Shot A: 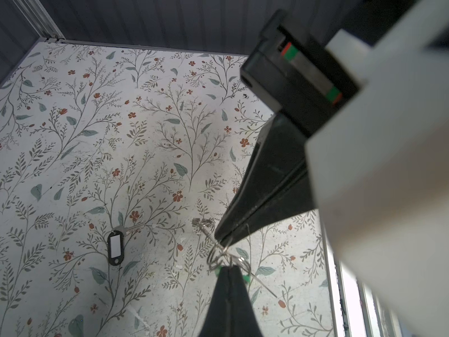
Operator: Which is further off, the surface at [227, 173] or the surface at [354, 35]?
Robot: The surface at [227, 173]
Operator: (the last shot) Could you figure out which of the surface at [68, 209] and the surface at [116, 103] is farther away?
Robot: The surface at [116, 103]
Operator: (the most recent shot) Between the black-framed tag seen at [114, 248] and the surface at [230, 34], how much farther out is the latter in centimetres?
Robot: 22.9 cm
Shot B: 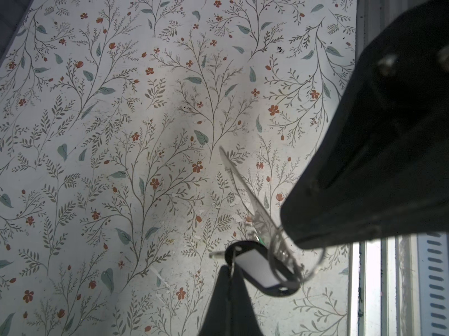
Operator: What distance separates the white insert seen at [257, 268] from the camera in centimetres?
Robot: 9.4 cm
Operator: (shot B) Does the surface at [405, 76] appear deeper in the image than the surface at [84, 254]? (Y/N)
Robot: N
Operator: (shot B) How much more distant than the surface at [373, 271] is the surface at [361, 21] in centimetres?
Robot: 9.4 cm
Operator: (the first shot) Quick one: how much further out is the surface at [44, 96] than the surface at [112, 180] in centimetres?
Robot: 8.6 cm
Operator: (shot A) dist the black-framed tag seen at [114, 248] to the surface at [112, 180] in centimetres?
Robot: 11.4 cm
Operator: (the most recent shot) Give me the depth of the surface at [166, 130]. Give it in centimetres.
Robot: 34.2 cm
